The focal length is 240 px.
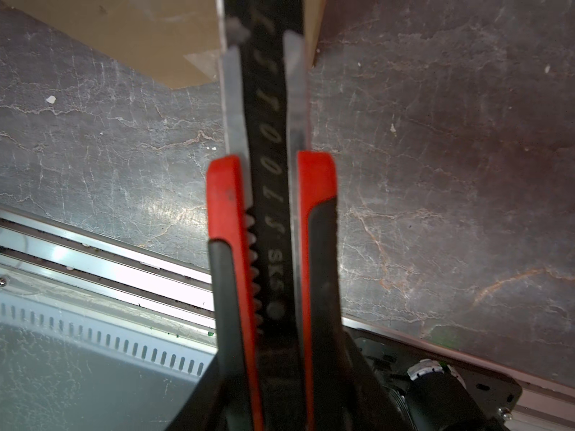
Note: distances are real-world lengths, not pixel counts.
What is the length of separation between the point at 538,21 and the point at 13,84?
475mm

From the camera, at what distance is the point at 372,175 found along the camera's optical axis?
0.24 meters

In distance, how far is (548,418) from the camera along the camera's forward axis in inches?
11.65

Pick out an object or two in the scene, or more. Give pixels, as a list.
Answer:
- knife [268,167]

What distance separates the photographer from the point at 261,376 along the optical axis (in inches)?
2.42

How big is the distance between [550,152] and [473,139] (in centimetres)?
7.4

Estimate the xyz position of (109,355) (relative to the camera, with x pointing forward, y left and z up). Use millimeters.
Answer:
(283, 208, -152)

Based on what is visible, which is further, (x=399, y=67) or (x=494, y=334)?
(x=494, y=334)

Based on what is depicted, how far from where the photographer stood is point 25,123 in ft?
0.75

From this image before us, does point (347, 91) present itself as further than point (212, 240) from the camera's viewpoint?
Yes

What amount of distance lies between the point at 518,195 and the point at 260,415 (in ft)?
0.98

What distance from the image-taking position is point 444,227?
0.813 feet

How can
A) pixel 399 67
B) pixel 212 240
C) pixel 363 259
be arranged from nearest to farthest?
pixel 212 240 → pixel 399 67 → pixel 363 259

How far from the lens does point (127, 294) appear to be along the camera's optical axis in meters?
0.27

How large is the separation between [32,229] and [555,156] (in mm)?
529

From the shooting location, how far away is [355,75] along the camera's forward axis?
0.713 ft

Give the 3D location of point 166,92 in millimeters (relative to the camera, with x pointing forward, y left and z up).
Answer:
(221, 113, 107)

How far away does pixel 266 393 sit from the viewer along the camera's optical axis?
0.205ft
